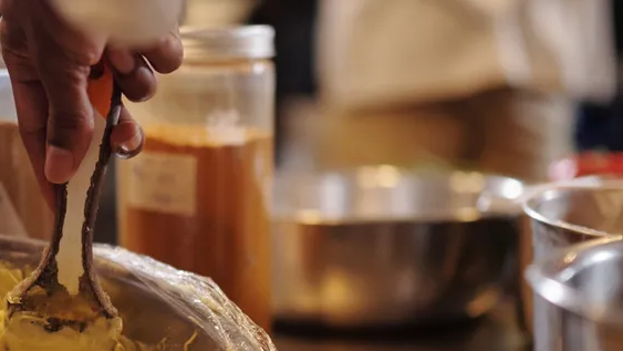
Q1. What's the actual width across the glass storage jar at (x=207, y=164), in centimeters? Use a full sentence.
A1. Measured across, the glass storage jar at (x=207, y=164) comes to 11.1 centimeters.

